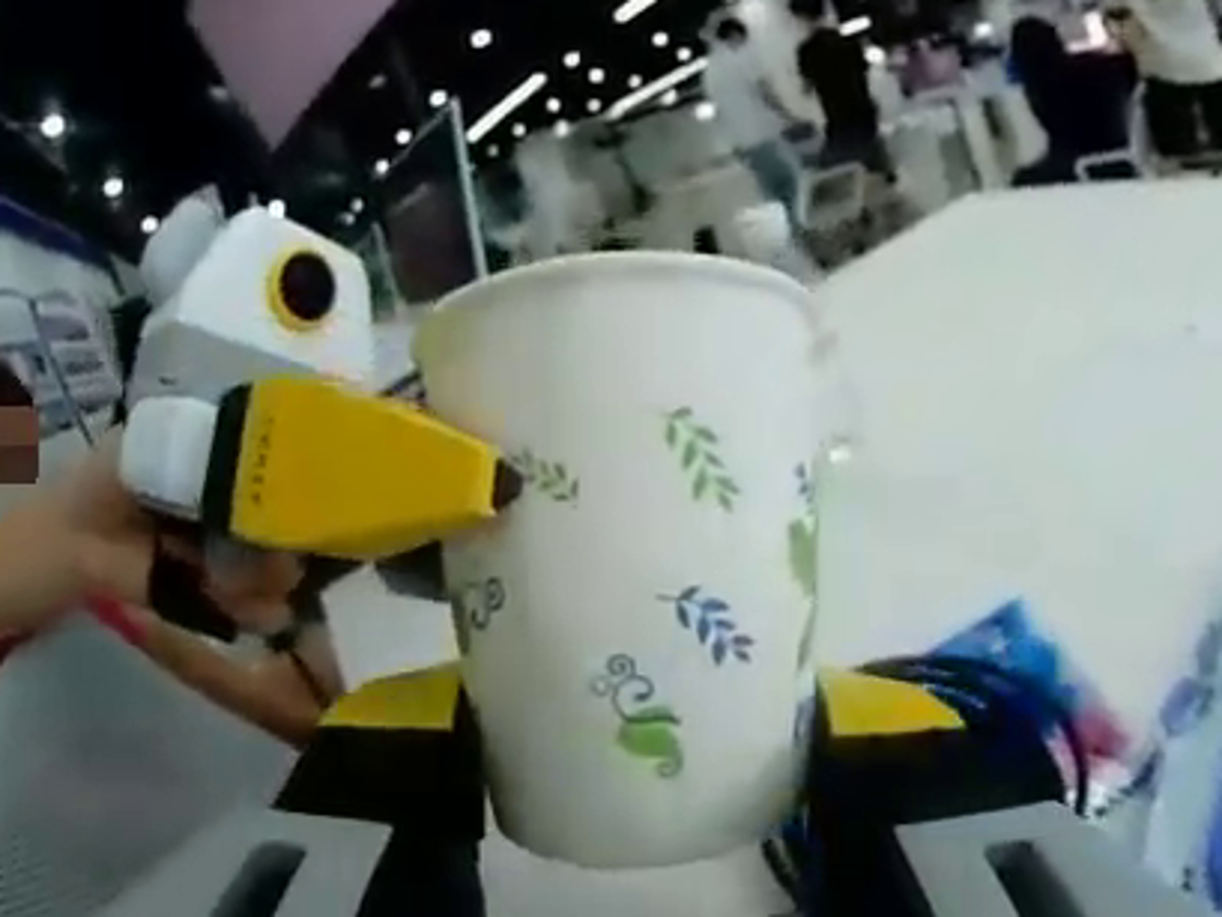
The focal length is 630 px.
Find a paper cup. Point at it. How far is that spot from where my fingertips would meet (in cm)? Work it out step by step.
Where the fingertips would meet: at (690, 655), depth ≈ 12.8 cm
Paper cup: at (634, 604), depth ≈ 7.6 cm
Forward = object depth − fingertip depth = 7.6 − 12.8 = -5.2 cm
Right of the fingertips ≈ -1.2 cm
Down from the fingertips ≈ -2.9 cm
Straight-line distance = √(forward² + right² + down²) = √((-5.2)² + (-1.2)² + (-2.9)²) = 6.1 cm
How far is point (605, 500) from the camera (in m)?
0.077
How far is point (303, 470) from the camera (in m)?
0.080
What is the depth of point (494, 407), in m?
0.080
